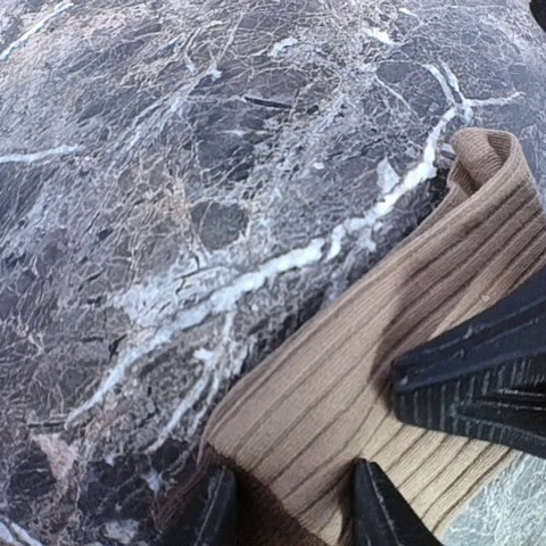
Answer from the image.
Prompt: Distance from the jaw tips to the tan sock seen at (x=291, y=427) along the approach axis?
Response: I'd say 1.0 centimetres.

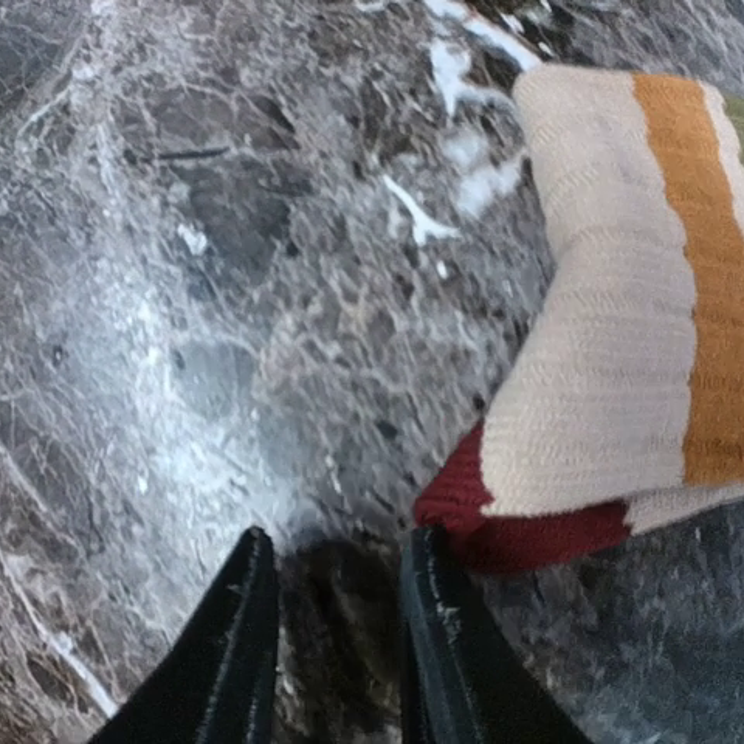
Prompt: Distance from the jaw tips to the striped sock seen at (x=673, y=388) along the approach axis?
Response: I'd say 1.1 centimetres.

